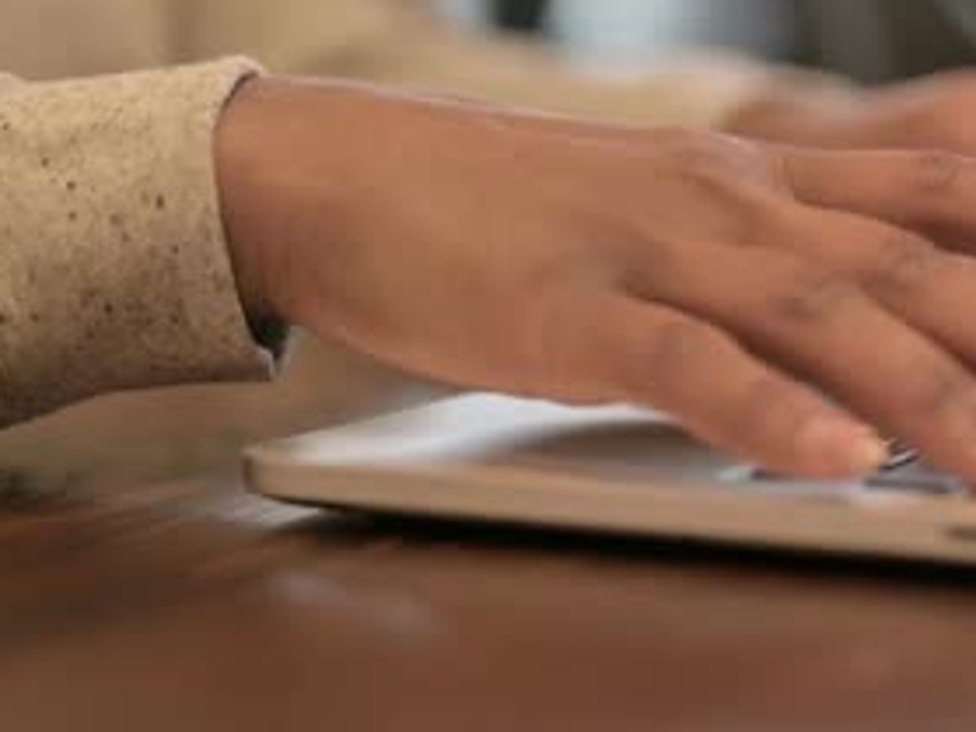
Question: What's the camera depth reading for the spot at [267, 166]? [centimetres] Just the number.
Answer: 83.1

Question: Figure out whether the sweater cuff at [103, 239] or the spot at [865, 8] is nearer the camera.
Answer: sweater cuff at [103, 239]

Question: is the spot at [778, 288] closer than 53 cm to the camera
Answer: No

